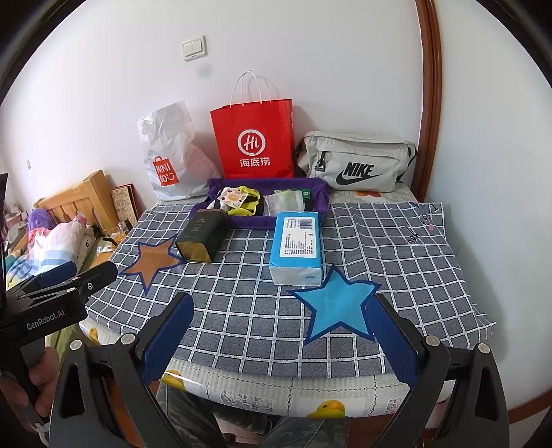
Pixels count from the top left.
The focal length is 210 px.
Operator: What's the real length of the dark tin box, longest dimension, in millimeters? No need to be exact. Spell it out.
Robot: One hundred forty millimetres.
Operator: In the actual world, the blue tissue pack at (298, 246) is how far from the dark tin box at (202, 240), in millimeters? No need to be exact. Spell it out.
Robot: One hundred ninety-four millimetres.
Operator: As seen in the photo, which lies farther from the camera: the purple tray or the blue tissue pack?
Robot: The purple tray.
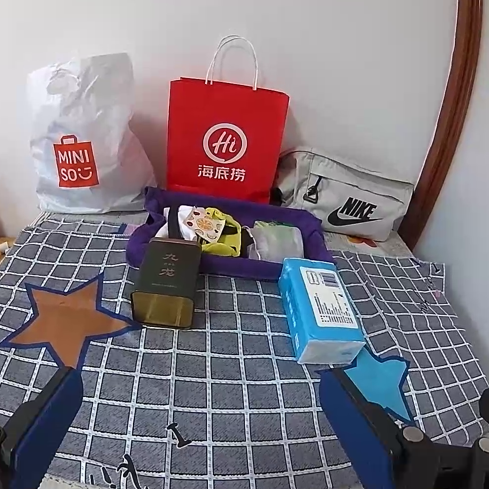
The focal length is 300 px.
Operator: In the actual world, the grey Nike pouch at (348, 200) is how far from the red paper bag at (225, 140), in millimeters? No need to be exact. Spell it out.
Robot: Two hundred ninety-eight millimetres.
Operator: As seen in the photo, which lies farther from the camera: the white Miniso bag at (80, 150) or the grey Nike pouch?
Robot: The grey Nike pouch.
